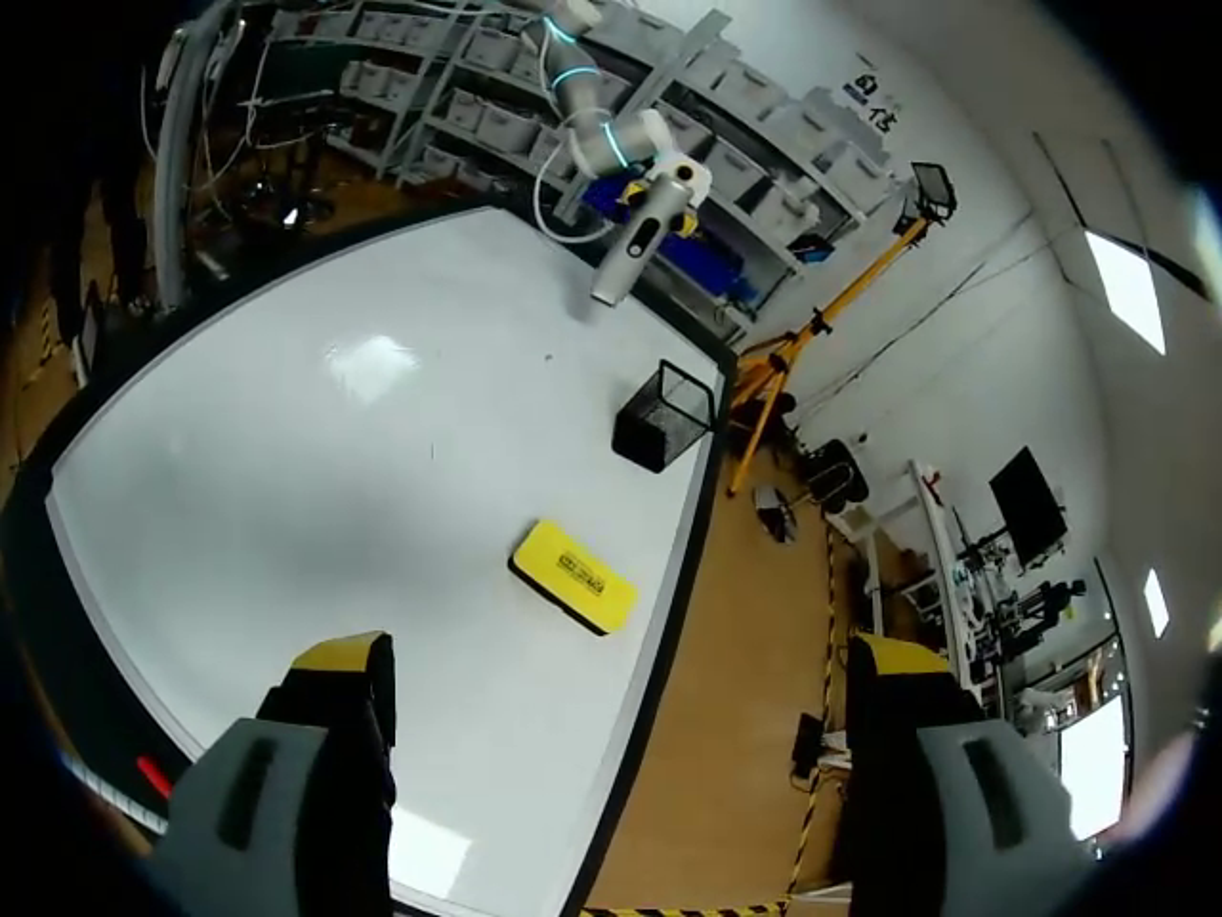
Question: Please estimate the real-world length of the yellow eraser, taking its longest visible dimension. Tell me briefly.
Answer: Best guess, 11.4cm.

